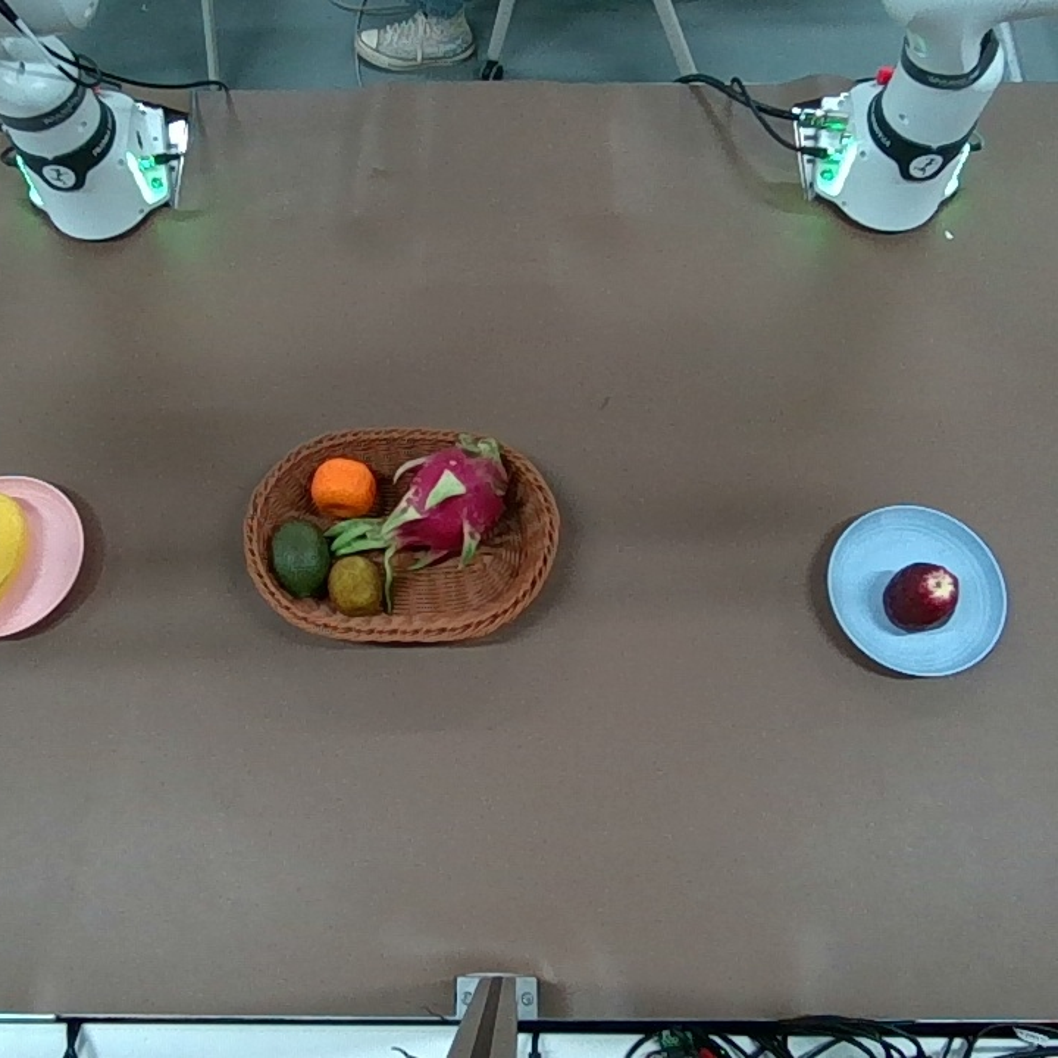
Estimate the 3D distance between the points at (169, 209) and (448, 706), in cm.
77.2
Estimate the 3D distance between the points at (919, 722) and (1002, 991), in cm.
26.8
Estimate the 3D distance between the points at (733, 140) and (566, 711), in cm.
82.7
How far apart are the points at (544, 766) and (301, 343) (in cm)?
60.8
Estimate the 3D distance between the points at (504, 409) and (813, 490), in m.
0.381
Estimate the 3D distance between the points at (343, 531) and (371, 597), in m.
0.084
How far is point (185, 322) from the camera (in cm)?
124.5
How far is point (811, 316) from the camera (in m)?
1.238
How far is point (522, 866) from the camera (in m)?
1.007
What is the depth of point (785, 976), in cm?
96.4
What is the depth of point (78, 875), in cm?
101.1
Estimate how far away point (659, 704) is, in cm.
106.1
